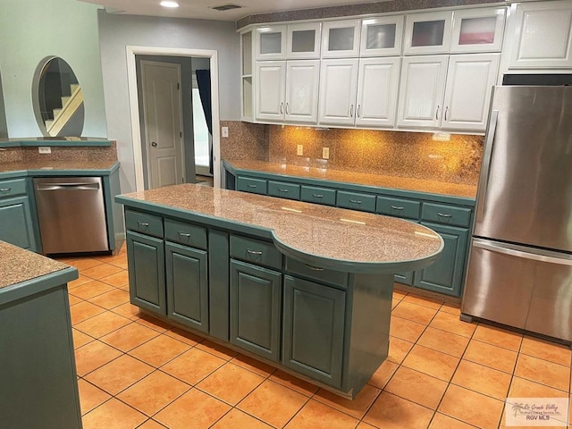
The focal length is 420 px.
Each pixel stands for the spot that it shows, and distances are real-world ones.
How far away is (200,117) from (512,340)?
668 cm

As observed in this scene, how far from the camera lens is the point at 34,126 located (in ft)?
19.1

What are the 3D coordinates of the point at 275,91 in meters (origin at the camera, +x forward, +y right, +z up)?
(4.30, -0.11, 1.27)

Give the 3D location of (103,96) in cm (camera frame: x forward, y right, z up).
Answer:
(496, -217, 140)

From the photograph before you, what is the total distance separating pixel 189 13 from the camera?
4160mm

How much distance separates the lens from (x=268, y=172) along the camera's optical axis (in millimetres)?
4098

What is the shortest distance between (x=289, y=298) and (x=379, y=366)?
2.41 feet

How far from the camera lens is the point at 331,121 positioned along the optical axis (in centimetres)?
400

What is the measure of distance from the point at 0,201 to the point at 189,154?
10.5 ft

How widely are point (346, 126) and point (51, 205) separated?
285 centimetres

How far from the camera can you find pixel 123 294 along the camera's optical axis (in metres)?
3.43

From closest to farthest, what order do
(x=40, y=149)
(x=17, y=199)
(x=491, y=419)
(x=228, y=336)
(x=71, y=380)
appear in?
1. (x=71, y=380)
2. (x=491, y=419)
3. (x=228, y=336)
4. (x=17, y=199)
5. (x=40, y=149)

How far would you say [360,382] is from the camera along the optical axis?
2.25m

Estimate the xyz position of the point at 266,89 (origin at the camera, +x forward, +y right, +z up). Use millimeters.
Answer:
(4355, -201, 1301)

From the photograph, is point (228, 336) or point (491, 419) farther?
point (228, 336)

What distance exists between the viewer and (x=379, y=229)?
7.28 feet

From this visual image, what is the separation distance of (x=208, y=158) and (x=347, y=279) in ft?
21.0

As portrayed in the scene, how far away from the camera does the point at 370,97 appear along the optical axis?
3729mm

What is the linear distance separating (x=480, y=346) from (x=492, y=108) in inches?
62.1

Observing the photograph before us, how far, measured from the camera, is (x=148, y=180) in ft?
19.4

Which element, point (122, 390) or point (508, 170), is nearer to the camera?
point (122, 390)

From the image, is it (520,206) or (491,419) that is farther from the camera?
(520,206)

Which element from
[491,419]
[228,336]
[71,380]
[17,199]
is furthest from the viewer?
[17,199]
